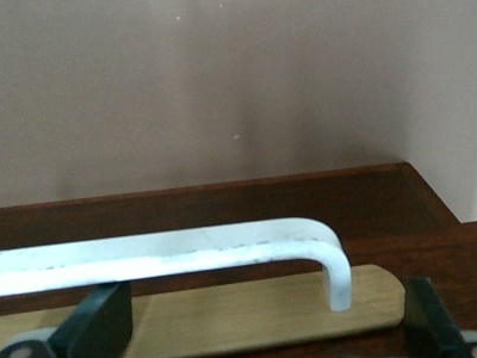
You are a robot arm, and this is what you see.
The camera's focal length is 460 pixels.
1. Please estimate the fingertips' distance from the white handle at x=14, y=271. [inches]
3.2 in.
